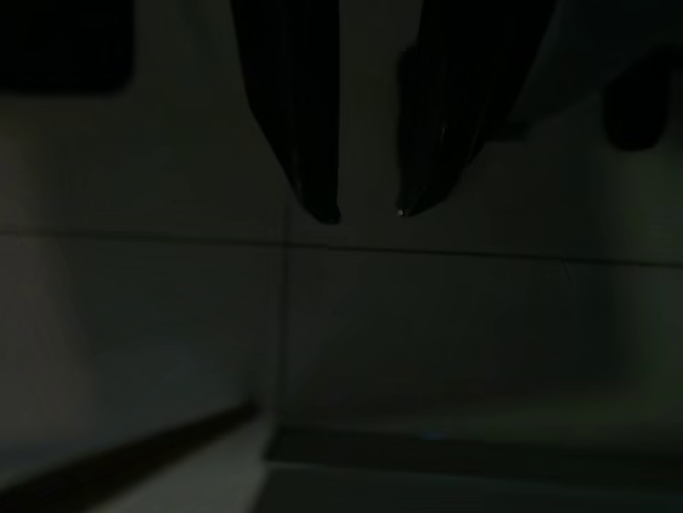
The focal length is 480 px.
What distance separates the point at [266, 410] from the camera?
67.5 centimeters

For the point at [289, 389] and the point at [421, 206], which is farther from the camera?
the point at [289, 389]

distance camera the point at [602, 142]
62.4 centimeters

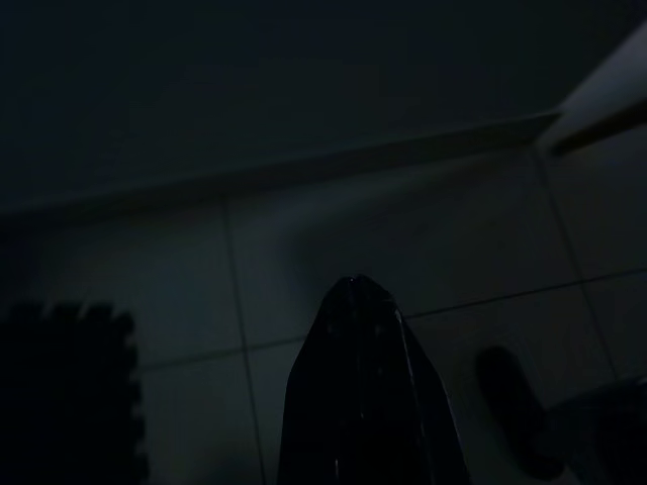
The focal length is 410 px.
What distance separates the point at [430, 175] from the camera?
77.6 centimeters

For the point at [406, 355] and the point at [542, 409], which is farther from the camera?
the point at [542, 409]

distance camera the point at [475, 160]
77.9 centimeters

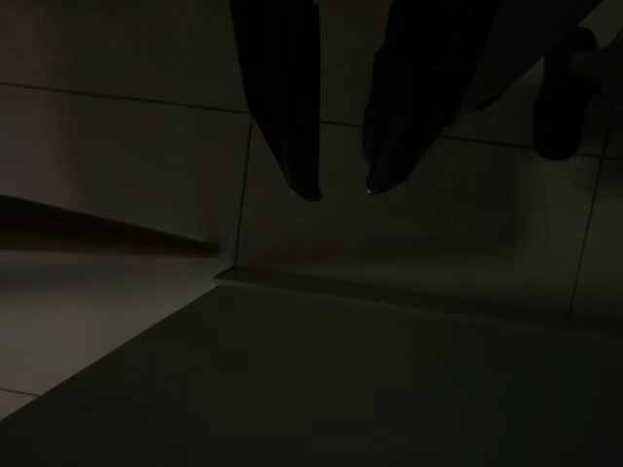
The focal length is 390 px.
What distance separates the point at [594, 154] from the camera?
59.3 centimeters

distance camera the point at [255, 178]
64.8 centimeters

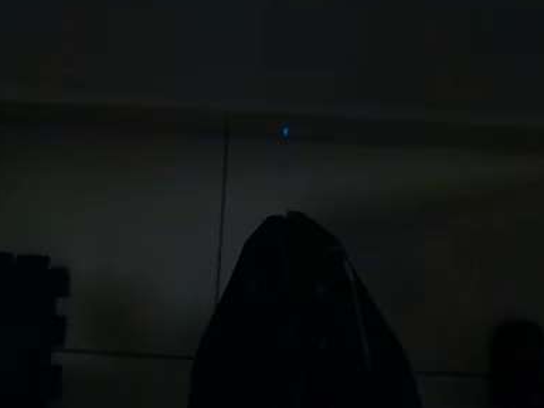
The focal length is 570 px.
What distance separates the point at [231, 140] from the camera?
68.8 centimeters

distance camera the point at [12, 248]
67.7 centimeters

